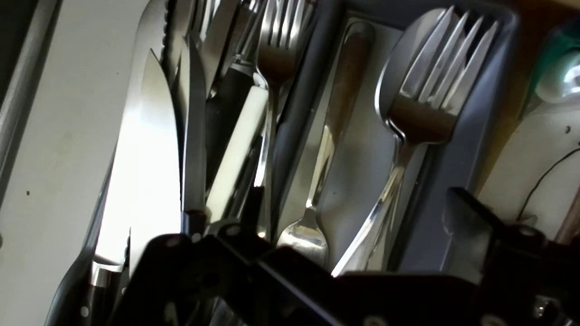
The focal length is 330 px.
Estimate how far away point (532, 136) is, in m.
0.234
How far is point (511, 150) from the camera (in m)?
0.234
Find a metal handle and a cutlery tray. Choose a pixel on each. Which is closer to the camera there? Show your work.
Metal handle: at (359, 37), depth ≈ 23.3 cm
Cutlery tray: at (447, 169), depth ≈ 21.1 cm
Depths: 21.1 < 23.3
Closer: cutlery tray
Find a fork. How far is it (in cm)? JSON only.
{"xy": [419, 117], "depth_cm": 21.5}
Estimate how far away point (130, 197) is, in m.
0.231
